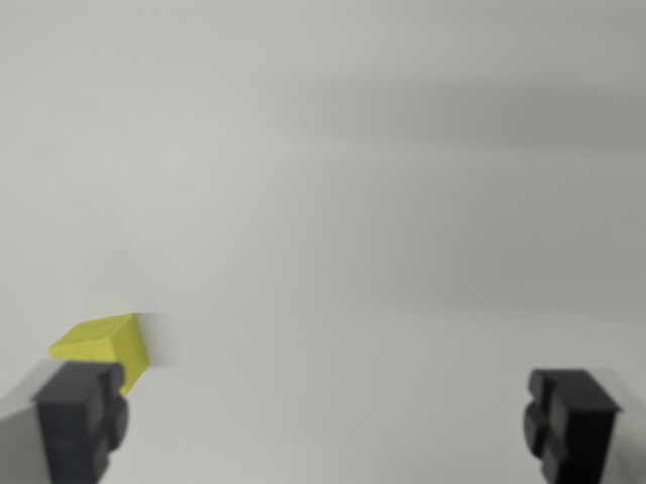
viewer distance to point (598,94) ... 423 mm
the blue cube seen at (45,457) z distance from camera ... Blue cube not visible
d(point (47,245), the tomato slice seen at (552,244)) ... Not in frame
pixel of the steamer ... Not in frame
